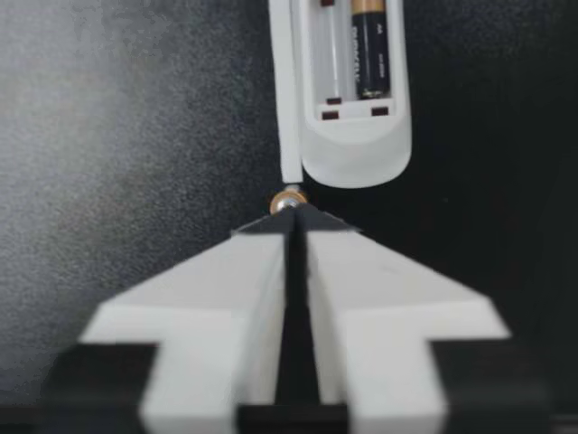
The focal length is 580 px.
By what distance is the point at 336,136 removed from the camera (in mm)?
230

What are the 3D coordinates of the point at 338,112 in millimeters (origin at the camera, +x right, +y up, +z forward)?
(21, 45, 230)

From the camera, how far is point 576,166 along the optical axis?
0.815 ft

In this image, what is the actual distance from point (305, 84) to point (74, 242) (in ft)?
0.417

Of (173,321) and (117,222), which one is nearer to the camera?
(173,321)

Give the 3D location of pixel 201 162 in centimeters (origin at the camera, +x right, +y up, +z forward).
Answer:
(-3.8, 2.8, 25.6)

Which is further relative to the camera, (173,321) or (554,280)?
(554,280)

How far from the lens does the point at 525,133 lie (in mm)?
248

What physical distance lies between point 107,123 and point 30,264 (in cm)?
7.5

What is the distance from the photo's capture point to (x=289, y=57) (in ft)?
0.812

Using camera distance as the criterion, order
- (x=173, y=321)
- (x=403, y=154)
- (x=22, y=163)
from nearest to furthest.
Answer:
(x=173, y=321)
(x=403, y=154)
(x=22, y=163)

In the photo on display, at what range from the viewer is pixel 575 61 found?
244 mm

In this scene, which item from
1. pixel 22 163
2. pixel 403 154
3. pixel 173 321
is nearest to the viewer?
pixel 173 321

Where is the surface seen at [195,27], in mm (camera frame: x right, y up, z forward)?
(-40, 86, 251)

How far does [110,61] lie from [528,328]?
0.724 feet

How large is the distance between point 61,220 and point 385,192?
147 mm

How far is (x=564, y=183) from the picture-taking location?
249 mm

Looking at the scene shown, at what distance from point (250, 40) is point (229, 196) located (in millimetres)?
69

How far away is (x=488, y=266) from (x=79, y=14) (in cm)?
21.2

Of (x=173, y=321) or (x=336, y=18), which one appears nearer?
(x=173, y=321)

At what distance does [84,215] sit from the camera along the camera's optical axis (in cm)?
26.1

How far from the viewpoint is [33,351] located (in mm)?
269

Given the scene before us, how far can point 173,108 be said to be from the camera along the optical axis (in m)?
0.255
